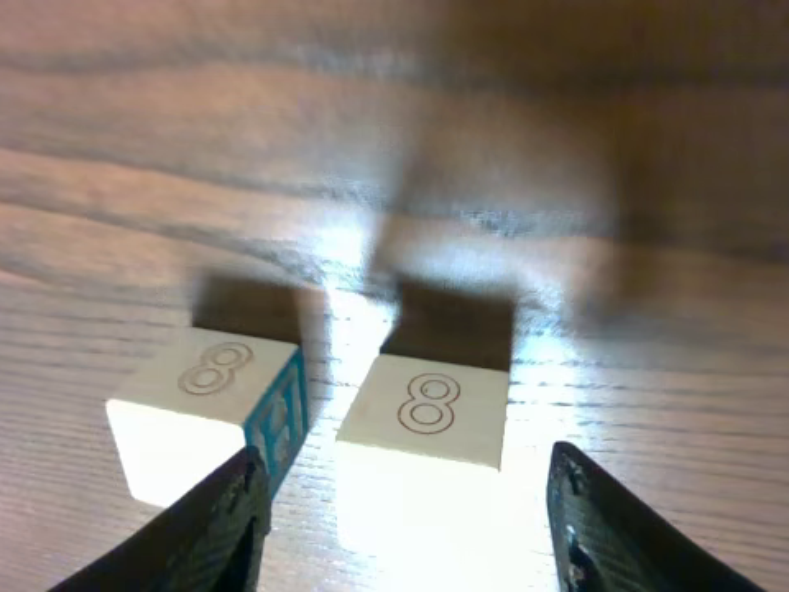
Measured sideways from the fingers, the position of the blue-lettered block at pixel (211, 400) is 1.5 inches to the left.
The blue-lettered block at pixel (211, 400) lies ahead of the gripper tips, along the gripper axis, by 0.7 inches.
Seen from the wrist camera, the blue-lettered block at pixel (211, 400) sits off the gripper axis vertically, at 0.3 inches up.
